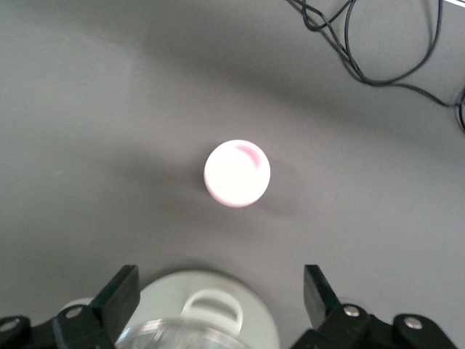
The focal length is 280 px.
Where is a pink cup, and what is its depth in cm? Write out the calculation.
Pixel: (237, 174)
Opposite edges: (215, 199), (258, 147)
Size in the image = √((258 − 215)² + (199 − 147)²) = 67 px
Physical size ≈ 9.1 cm
Depth = focal length × physical size / size in the image = 280 × 9.1 / 67 = 38.0 cm
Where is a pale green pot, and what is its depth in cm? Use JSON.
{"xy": [207, 313], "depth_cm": 32.8}
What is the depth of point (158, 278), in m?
0.446
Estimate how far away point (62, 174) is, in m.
0.429
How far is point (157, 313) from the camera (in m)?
0.332
